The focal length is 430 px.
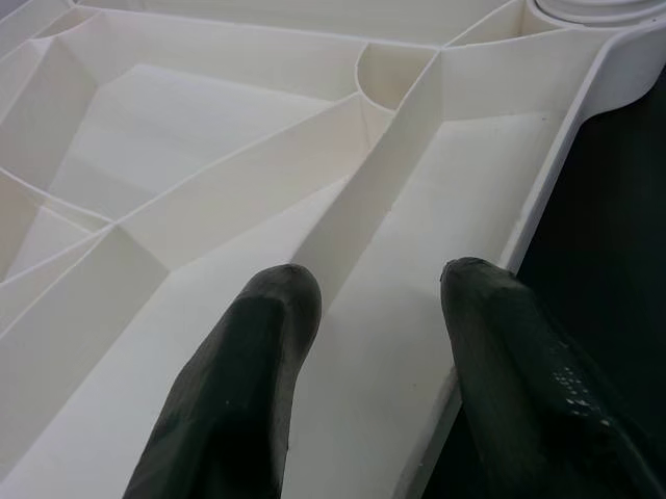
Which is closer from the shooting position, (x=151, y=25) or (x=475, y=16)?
(x=475, y=16)

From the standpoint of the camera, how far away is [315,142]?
16.1cm

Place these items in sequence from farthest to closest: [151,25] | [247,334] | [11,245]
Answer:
[151,25], [11,245], [247,334]

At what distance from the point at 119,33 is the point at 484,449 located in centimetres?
27.3

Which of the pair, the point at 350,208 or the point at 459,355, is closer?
the point at 459,355

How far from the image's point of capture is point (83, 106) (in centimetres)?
24.3

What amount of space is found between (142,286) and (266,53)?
0.119 meters

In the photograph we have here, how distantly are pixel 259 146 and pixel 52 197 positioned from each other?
0.104 m

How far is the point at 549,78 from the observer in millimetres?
147

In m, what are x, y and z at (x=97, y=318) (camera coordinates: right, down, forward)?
(-0.081, 0.024, 0.143)

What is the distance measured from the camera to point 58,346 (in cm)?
13.6

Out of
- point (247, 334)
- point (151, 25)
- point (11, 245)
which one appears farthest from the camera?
point (151, 25)

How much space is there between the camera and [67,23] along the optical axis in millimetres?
250

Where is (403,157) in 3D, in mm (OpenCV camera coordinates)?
(23, -32, 154)

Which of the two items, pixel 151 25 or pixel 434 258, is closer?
pixel 434 258

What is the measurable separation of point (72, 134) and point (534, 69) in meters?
0.231

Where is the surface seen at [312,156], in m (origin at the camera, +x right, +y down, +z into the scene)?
(-0.010, -0.034, 0.161)

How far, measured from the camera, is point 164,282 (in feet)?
0.514

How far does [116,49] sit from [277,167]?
0.163 metres

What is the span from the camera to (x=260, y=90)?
0.212m

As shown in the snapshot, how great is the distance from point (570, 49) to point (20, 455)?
0.709ft

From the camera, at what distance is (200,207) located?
152 mm

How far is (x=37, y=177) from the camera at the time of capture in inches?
8.28
